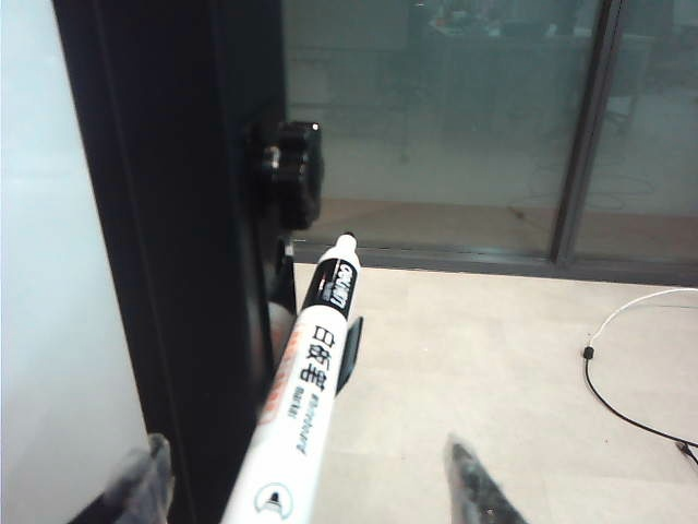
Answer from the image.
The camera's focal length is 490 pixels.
If the image is covered over from the bottom upward, is the black knob seen at column 293, row 173 hidden before the pen seen at column 304, row 394? Answer: no
Treating the image as a 2D array with row 0 at the bottom, is the pen seen at column 304, row 394 in a higher-numbered row than the black knob seen at column 293, row 173? Answer: no
